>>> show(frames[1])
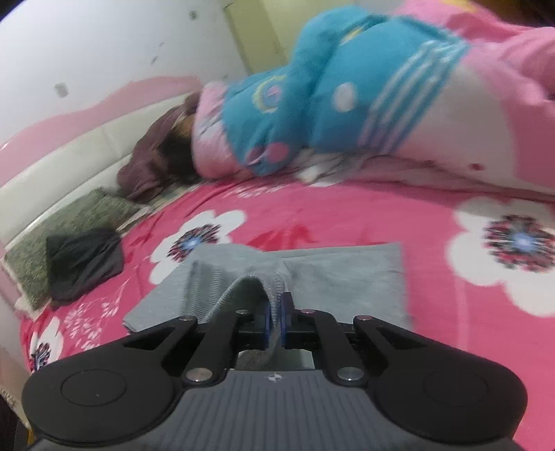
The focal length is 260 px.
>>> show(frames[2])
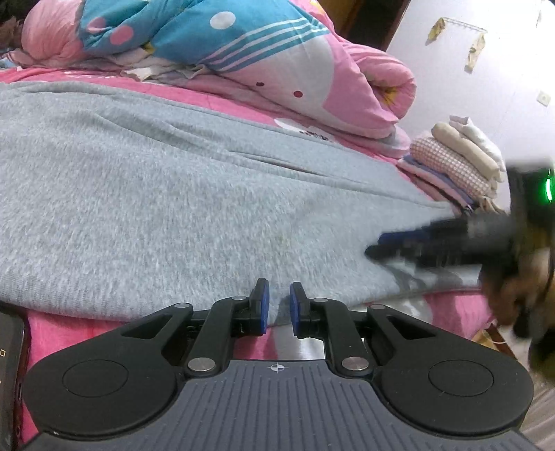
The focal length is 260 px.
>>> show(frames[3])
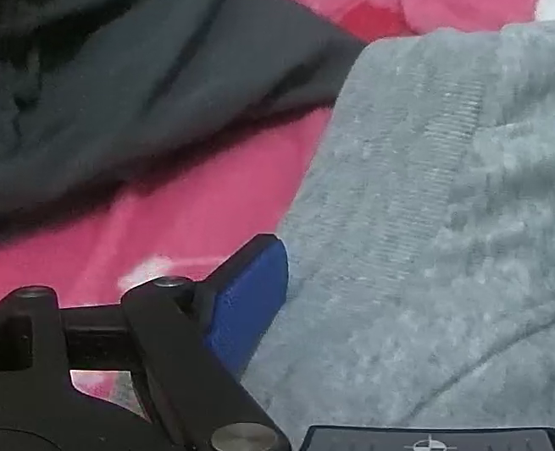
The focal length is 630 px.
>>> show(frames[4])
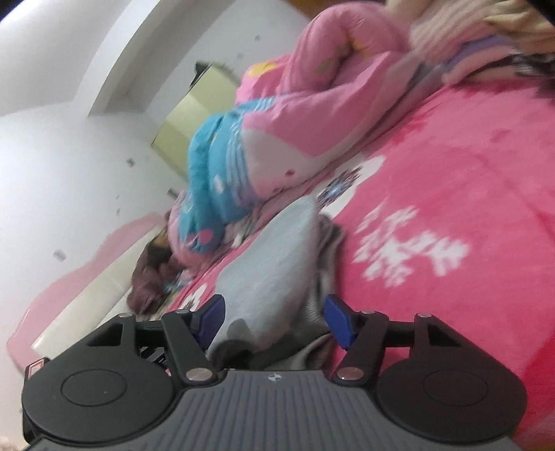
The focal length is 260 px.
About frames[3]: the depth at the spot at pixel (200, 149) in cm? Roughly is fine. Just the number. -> 26
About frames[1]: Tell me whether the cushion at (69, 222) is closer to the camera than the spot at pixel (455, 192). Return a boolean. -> False
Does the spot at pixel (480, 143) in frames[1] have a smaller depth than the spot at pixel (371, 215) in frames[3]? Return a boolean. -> False
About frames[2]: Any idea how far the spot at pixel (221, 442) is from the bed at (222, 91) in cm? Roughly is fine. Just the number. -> 67
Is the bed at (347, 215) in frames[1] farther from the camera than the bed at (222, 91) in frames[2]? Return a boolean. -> False
